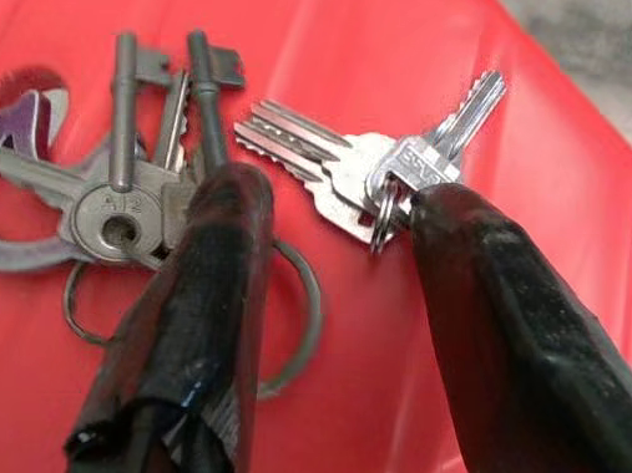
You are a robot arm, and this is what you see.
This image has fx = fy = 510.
closest to lens, pixel [501, 284] or pixel [293, 209]: Pixel [501, 284]
distance from camera to pixel [226, 132]: 12.2 centimeters
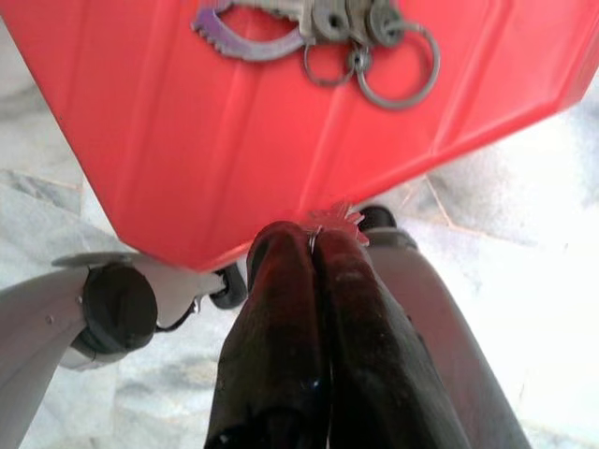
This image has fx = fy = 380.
closest to lens, pixel [210, 348] or the keys at [318, 23]: The keys at [318, 23]
distance from camera to pixel [49, 421]: 86.5 centimeters
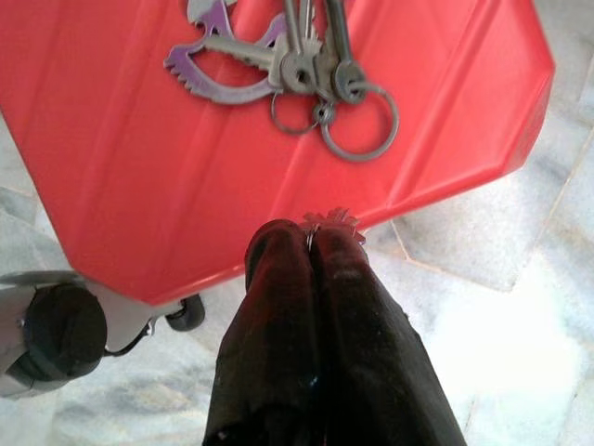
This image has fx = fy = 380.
closest to lens, the keys at [306, 71] or the red stool at [139, 176]: The keys
distance from camera to pixel [485, 253]: 59.7 centimeters
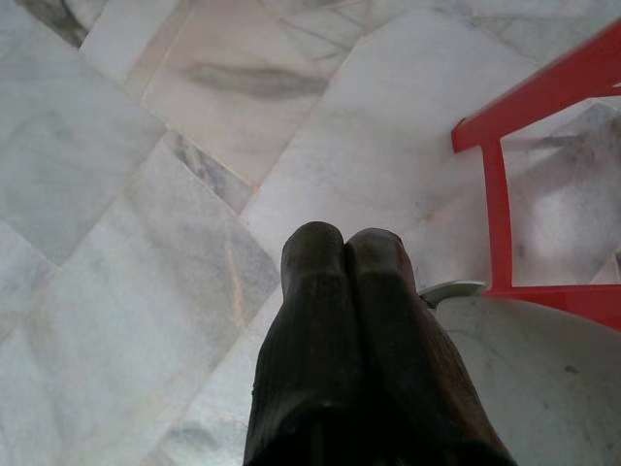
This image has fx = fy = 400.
closest to lens, pixel [442, 21] or the red stool leg at [497, 208]: The red stool leg at [497, 208]
distance from camera to pixel [243, 278]: 66.8 centimeters
